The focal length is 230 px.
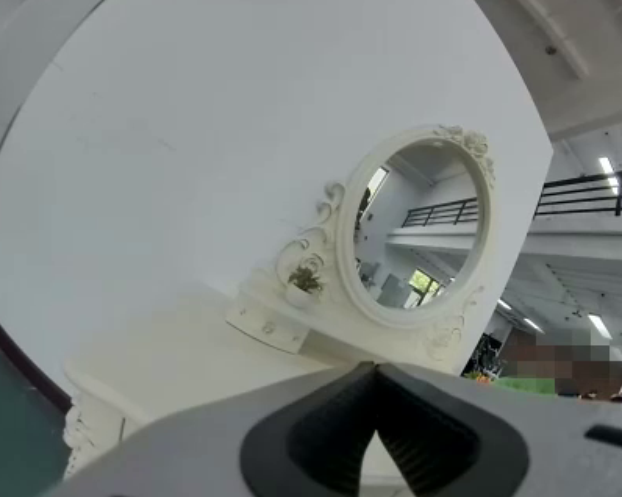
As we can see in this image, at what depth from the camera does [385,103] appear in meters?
0.660

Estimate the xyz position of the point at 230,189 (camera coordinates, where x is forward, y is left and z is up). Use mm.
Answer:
(639, 219, 155)

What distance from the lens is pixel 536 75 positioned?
261.6 centimetres

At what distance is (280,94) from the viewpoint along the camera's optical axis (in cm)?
63.4

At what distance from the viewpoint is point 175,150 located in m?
0.621

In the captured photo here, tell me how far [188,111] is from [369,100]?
20.97 inches

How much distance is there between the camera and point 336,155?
2.160 ft

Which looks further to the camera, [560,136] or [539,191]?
[560,136]

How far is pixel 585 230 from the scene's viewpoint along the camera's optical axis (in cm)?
165.1

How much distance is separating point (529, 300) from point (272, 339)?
592.8 centimetres

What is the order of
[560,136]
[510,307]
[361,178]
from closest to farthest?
[361,178] → [560,136] → [510,307]

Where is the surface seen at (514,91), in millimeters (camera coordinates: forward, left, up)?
(718, -900, 775)

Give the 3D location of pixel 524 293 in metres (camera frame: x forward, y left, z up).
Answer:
(3.602, -4.422, -0.960)

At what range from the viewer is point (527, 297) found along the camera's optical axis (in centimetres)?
365.2

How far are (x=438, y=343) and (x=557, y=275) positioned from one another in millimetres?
3791

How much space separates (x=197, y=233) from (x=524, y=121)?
1.383 m

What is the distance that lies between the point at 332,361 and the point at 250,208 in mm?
458

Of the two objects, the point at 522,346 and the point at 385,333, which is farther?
the point at 522,346

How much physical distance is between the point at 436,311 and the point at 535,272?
3.904 meters

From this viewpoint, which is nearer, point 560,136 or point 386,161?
point 386,161

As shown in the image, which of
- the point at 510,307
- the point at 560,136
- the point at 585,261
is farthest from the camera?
the point at 510,307

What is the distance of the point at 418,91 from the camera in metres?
0.668

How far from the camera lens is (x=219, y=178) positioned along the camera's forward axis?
2.084ft
